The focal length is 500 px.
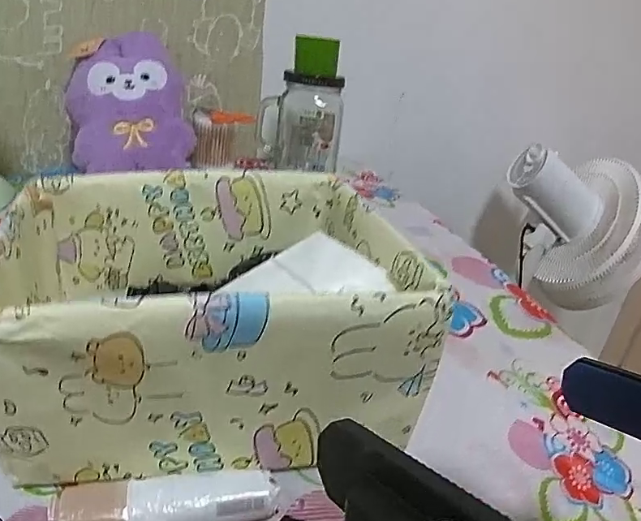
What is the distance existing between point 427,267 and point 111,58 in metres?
0.477

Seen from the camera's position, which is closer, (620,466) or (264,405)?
(264,405)

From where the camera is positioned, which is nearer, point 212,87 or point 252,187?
point 252,187

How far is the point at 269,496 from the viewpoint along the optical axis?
0.600 ft

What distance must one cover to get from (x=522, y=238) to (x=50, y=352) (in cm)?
75.9

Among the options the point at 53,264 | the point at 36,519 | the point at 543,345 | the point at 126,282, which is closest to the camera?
the point at 36,519

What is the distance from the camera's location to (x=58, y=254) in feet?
0.901

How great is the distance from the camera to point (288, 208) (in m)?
0.312

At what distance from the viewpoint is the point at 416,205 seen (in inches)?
24.11

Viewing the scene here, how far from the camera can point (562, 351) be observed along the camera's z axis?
36.7 cm

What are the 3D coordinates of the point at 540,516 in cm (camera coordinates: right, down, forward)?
(12.2, 12.2, 21.8)

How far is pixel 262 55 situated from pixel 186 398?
57.8 centimetres

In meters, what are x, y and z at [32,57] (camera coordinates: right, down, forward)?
(-0.339, -0.280, 0.521)

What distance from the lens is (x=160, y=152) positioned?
0.515 m

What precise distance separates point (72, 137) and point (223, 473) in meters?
0.507

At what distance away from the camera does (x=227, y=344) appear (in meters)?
0.168

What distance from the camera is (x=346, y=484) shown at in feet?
0.303

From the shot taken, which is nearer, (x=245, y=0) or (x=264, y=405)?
(x=264, y=405)

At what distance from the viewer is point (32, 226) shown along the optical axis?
0.784 feet

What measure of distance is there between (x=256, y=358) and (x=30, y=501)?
0.124 metres

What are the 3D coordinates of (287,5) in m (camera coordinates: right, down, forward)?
(-0.026, -0.355, 0.627)

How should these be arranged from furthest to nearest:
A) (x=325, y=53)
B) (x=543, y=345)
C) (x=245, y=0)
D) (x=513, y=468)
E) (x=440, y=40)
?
(x=440, y=40)
(x=245, y=0)
(x=325, y=53)
(x=543, y=345)
(x=513, y=468)

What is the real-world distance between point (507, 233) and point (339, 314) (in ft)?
2.865
